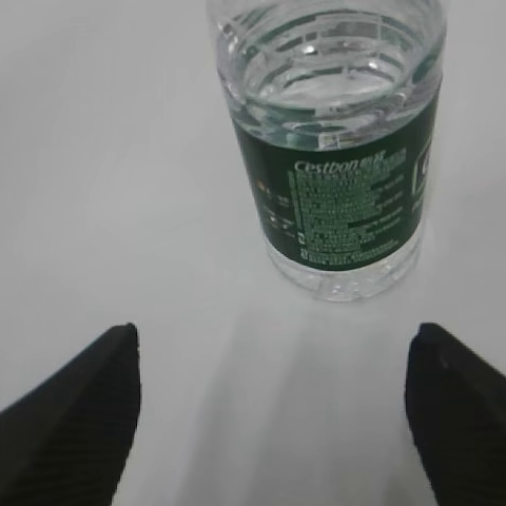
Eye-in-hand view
> The bottle at [341, 179] relative to the end effector axis, up/down, as seen from the wrist camera? A rough figure will do. Tell me briefly.
Around 1 inch up, I think.
> Looking at this frame, should the TCP go left to align with the bottle at [341, 179]? Write 1 for yes and 0 for no.
0
